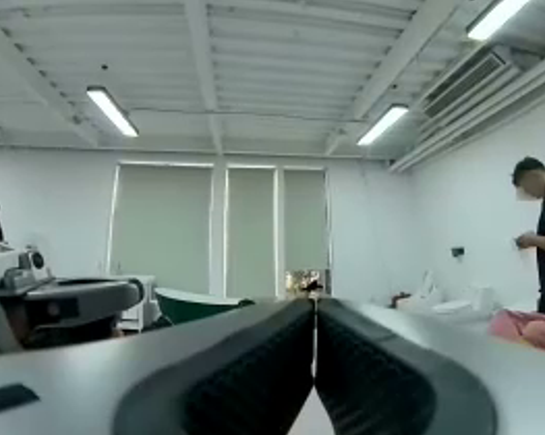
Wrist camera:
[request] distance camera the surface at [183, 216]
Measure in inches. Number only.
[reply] 200.9
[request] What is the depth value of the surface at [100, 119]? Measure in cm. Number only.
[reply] 415.2
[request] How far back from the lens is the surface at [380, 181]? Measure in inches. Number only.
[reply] 201.1
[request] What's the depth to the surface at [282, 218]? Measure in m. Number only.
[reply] 5.144
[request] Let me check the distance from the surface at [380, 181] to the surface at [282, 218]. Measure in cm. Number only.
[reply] 177.0
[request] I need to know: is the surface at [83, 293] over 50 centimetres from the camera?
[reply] no
